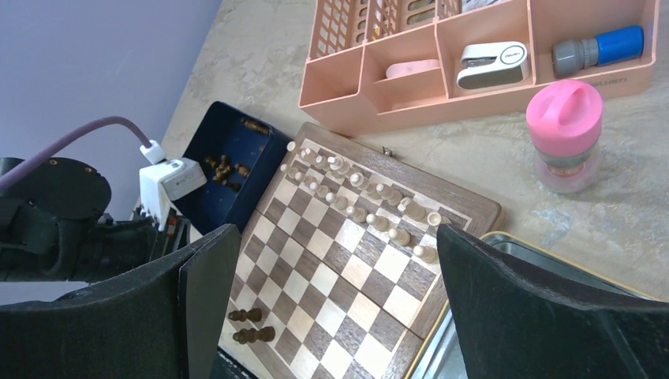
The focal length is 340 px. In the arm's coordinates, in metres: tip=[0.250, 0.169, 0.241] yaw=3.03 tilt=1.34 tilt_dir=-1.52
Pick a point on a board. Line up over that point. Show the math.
Board: pixel (349, 296)
Going straight down, the gripper lands at: (465, 283)
Error right in the picture ≈ -0.122 m
Error up in the picture ≈ -0.004 m
Picture right, in the arm's axes = (cos(yaw), sin(yaw)) = (cos(3.03), sin(3.03)) = (-0.994, 0.111)
Picture up, in the arm's axes = (-sin(yaw), cos(yaw)) = (-0.111, -0.994)
Move = error right * picture right + error up * picture up = -0.122 * (-0.994, 0.111) + (-0.004) * (-0.111, -0.994) = (0.122, -0.010) m
Goal = tip + move = (0.250, 0.169) + (0.122, -0.010) = (0.372, 0.159) m
Distance to move = sqrt(0.122^2 + (-0.010)^2) = 0.122 m
Lined up already (within 0.02 m)? 0.122 >= 0.02, so no
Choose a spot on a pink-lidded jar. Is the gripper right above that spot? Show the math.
Pink-lidded jar: pixel (565, 108)
Going straight down, the gripper lands at: (465, 283)
Error right in the picture ≈ 0.099 m
Error up in the picture ≈ 0.084 m
Picture right, in the arm's axes = (cos(yaw), sin(yaw)) = (cos(3.03), sin(3.03)) = (-0.994, 0.111)
Picture up, in the arm's axes = (-sin(yaw), cos(yaw)) = (-0.111, -0.994)
Move = error right * picture right + error up * picture up = 0.099 * (-0.994, 0.111) + 0.084 * (-0.111, -0.994) = (-0.108, -0.073) m
Goal = tip + move = (0.250, 0.169) + (-0.108, -0.073) = (0.142, 0.096) m
Distance to move = sqrt((-0.108)^2 + (-0.073)^2) = 0.130 m
Lined up (within 0.02 m)? 0.130 >= 0.02, so no
